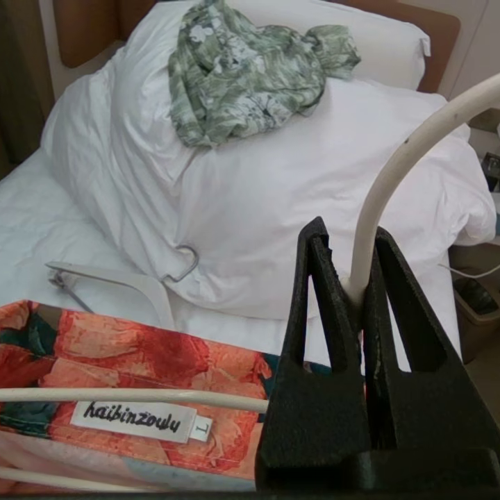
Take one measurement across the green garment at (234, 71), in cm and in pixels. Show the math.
True span ≈ 39.1 cm
Opposite edges: (169, 74), (352, 67)
Span in pixels = √((352 - 169)² + (74 - 67)²) = 183 px
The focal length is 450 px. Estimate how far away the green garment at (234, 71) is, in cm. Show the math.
Depth = focal length · true span / span in pixels = 450 · 39.1 / 183 = 96.1 cm
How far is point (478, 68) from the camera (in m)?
1.481
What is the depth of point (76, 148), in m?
1.038
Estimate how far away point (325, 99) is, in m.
0.947
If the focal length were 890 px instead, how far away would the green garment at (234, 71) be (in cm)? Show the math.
Depth = focal length · true span / span in pixels = 890 · 39.1 / 183 = 190.2 cm
